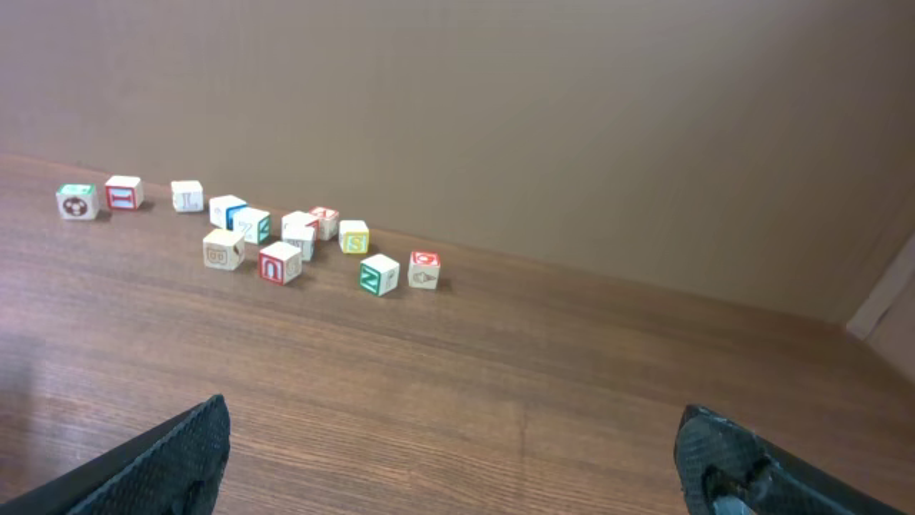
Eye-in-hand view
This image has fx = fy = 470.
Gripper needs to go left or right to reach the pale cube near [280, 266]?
left

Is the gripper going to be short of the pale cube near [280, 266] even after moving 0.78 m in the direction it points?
no

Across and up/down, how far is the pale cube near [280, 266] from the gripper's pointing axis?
0.171 m left, 0.126 m down

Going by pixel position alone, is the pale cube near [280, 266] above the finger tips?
yes

